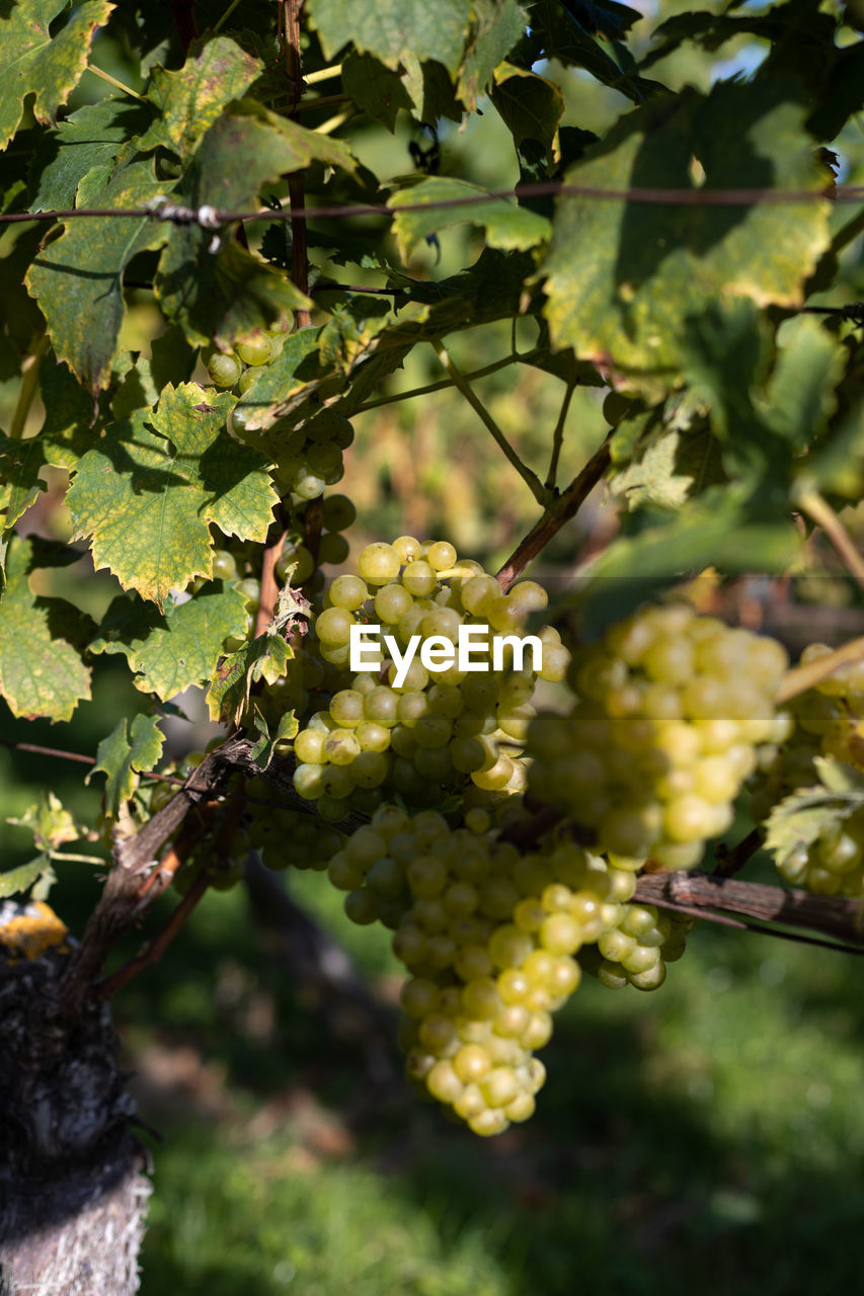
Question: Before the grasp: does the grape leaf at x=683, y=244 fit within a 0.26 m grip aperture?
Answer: Yep.

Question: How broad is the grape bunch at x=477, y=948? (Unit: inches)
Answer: Probably around 4 in.

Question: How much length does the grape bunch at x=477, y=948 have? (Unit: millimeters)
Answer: 134 mm end to end.

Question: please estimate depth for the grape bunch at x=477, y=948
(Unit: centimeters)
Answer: The camera is 65 cm from the grape bunch at x=477, y=948.

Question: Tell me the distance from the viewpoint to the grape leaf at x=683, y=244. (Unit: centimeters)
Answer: Approximately 64 cm.

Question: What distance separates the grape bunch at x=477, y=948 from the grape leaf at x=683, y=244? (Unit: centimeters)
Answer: Estimated: 31 cm.

